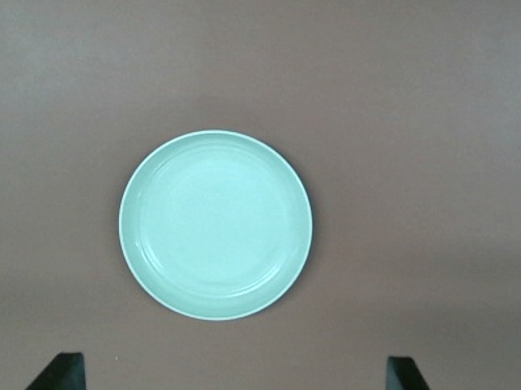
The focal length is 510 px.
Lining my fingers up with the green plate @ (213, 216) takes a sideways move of 5.1 cm left.
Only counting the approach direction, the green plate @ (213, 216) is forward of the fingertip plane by 38.4 cm.
